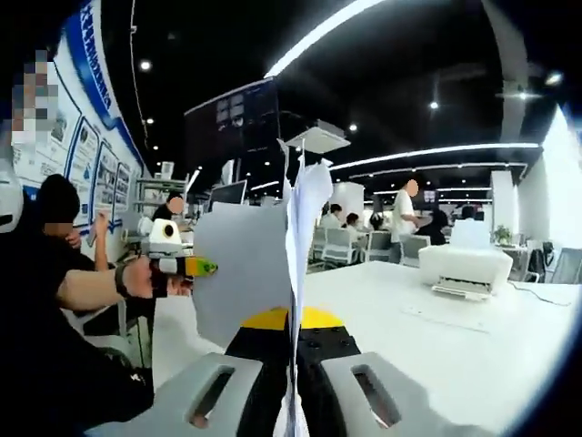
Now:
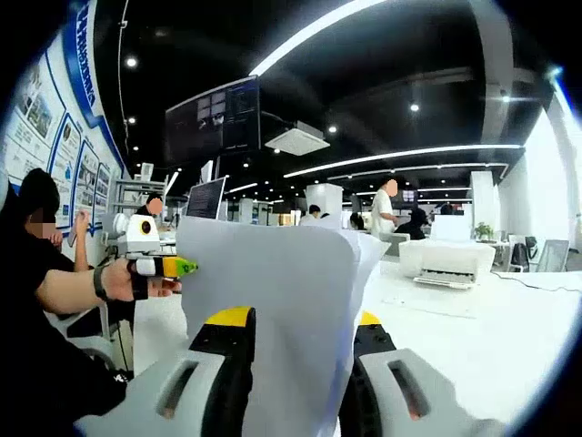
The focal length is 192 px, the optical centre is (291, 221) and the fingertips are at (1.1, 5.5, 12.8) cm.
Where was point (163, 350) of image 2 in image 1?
[181, 350]
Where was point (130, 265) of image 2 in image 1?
[152, 263]
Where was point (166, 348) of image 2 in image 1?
[185, 348]
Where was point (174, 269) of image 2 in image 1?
[195, 269]
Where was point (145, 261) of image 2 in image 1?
[168, 260]
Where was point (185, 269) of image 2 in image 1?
[206, 269]
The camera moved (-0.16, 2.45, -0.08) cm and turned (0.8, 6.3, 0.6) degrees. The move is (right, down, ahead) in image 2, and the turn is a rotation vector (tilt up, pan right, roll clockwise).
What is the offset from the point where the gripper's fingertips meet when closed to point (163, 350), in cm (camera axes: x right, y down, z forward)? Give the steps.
In image 1: (181, 350)
Lens distortion: too large to triangulate
Depth by eye: about 19.9 cm
Right of the camera: about -20.2 cm
Down from the camera: about 20.2 cm
From the fingertips = (right, down, depth) - fingertips = (-20.2, 20.2, 19.9) - (1.1, 5.5, 12.8) = (-21.3, 14.7, 7.1) cm
Between the fingers? no
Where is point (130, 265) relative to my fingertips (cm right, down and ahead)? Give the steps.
In image 1: (152, 263)
Lens distortion: too large to triangulate
Depth by eye: about 20.7 cm
Right of the camera: about -24.2 cm
Down from the camera: about 6.6 cm
From the fingertips = (right, down, depth) - fingertips = (-24.2, 6.6, 20.7) - (1.1, 5.5, 12.8) = (-25.3, 1.1, 7.9) cm
Between the fingers? no
